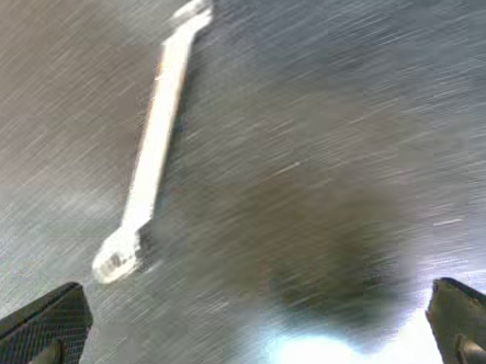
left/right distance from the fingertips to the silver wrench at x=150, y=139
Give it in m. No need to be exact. left: 0.08 m
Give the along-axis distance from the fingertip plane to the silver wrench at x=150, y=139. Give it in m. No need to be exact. 0.16 m
